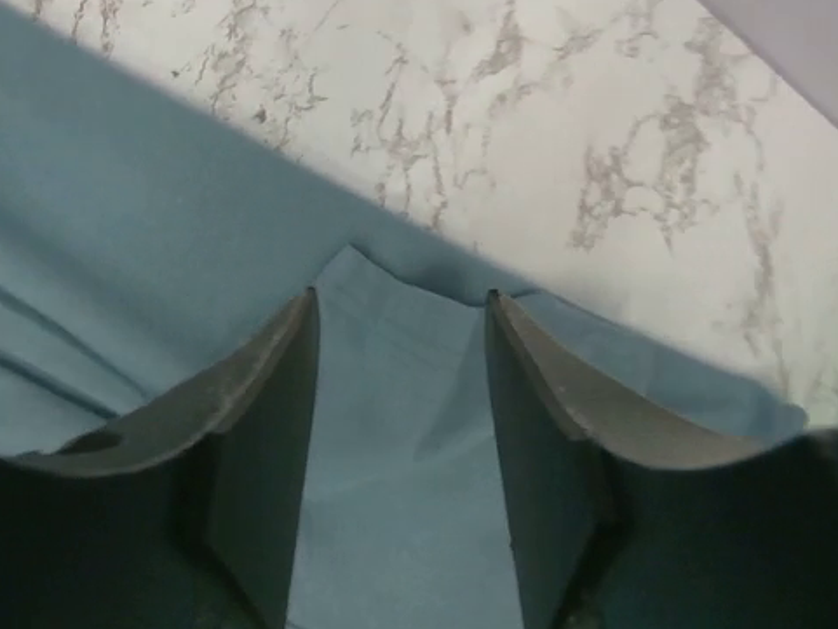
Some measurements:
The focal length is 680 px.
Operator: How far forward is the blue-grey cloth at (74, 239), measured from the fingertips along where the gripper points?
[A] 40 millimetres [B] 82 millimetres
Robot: B
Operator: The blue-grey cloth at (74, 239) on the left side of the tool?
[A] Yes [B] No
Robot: A
